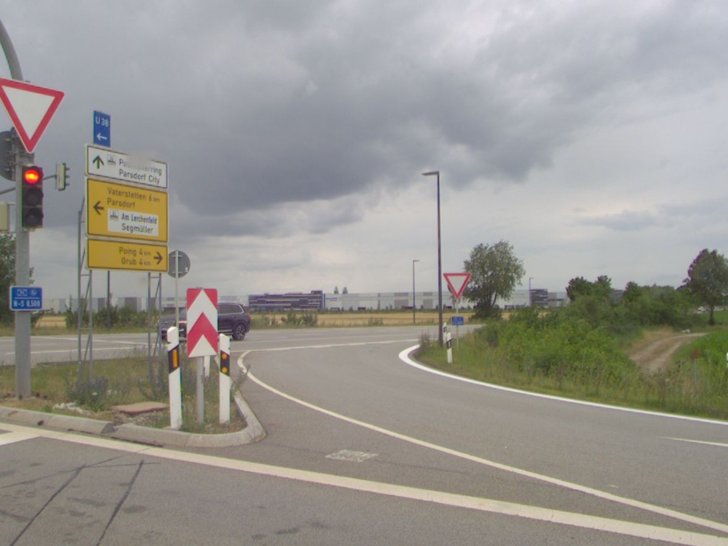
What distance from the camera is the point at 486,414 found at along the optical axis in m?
9.66

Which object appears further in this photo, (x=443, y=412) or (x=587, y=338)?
(x=587, y=338)

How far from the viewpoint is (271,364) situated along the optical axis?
17.8 m

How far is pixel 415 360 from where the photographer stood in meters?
22.8

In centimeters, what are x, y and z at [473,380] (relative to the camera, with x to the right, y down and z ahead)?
(273, 258, 1660)

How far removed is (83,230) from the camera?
469 inches

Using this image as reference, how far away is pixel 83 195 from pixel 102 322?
33.1 metres

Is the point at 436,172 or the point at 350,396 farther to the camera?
the point at 436,172

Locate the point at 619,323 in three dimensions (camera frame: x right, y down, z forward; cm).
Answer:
(2354, 458, 6320)

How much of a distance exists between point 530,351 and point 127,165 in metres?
13.0

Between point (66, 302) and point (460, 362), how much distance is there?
2994 cm

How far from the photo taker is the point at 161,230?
44.1 ft

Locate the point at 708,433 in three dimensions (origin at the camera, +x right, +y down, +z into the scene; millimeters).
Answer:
(4413, 1994, 8849)

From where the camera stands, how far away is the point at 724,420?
10.7m

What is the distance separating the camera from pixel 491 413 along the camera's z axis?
987 cm

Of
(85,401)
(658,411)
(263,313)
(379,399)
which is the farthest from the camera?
(263,313)

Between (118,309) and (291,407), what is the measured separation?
3764 centimetres

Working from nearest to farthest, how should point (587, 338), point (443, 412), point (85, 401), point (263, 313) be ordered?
point (85, 401) < point (443, 412) < point (587, 338) < point (263, 313)

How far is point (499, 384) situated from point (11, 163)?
11282 mm

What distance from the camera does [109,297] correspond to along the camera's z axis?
120ft

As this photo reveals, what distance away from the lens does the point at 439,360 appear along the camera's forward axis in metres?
21.2

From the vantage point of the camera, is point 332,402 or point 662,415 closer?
point 332,402

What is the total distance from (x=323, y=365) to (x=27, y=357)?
8427 mm
